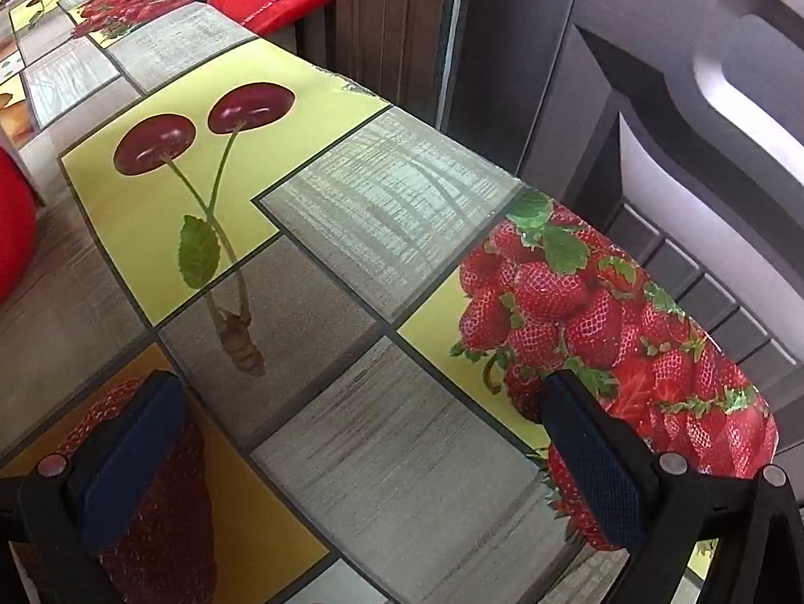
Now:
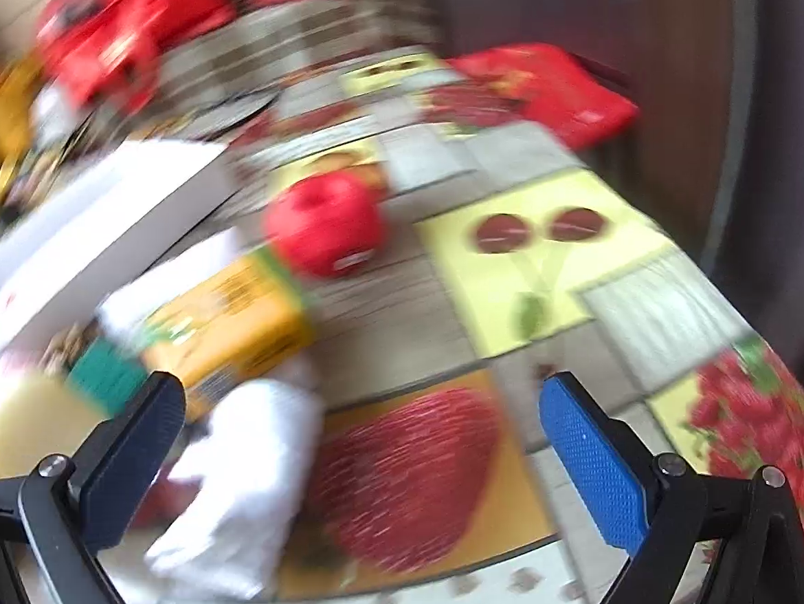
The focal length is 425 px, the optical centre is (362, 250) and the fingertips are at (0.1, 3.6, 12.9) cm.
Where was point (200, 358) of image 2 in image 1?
out of view
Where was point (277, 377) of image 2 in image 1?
out of view
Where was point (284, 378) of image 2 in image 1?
out of view
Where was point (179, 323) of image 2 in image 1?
out of view
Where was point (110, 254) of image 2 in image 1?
out of view
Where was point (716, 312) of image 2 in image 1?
[464, 174]
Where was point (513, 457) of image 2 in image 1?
[236, 459]
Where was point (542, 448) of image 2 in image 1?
[265, 438]
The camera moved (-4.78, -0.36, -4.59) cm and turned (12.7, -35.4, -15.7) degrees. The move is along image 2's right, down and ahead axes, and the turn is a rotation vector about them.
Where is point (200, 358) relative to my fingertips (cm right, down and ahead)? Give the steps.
Same point in image 1: out of view, so can't triangulate
Depth by eye ≈ 15.6 cm
Right of the camera ≈ -6.4 cm
Down from the camera ≈ 4.3 cm
From the fingertips = (right, down, depth) - fingertips = (-6.4, 4.3, 15.6) - (0.1, 3.6, 12.9) = (-6.5, 0.7, 2.7) cm
If I closed now, would that point be between the fingertips? no
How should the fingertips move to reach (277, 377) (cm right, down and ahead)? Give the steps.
Same point in image 1: out of view, so can't triangulate
Depth by eye ≈ 17.3 cm
Right of the camera ≈ -3.6 cm
Down from the camera ≈ 5.4 cm
From the fingertips = (right, down, depth) - fingertips = (-3.6, 5.4, 17.3) - (0.1, 3.6, 12.9) = (-3.7, 1.8, 4.4) cm
If I closed now, would that point be between the fingertips? no
